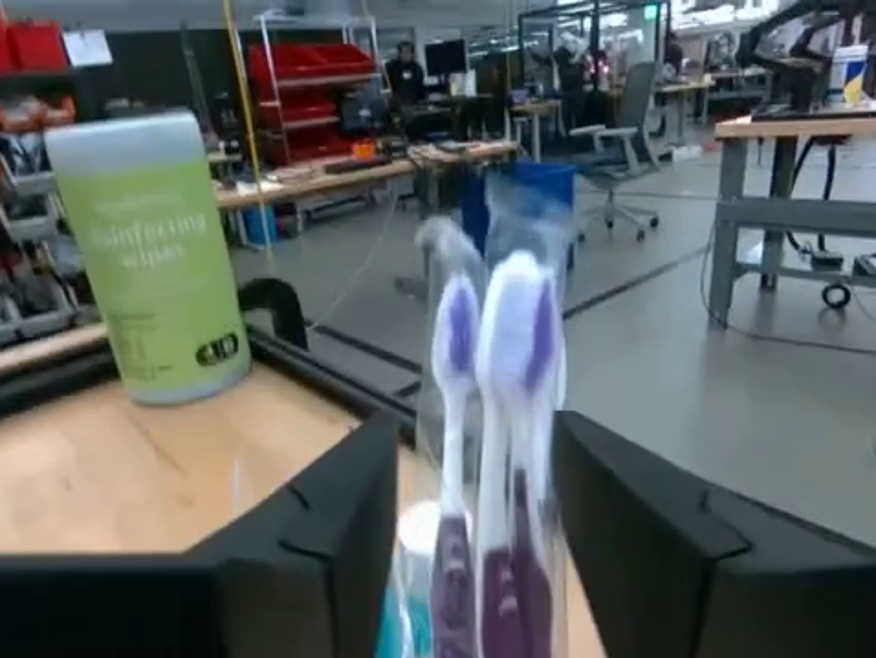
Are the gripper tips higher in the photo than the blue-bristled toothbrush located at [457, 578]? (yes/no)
Yes
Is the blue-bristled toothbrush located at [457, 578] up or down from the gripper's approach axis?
down
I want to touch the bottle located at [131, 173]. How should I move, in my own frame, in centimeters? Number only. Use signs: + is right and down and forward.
-20.7, -1.6, 32.2
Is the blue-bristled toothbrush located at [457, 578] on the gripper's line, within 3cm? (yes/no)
No
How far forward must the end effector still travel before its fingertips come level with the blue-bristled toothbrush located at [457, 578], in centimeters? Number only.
1.6
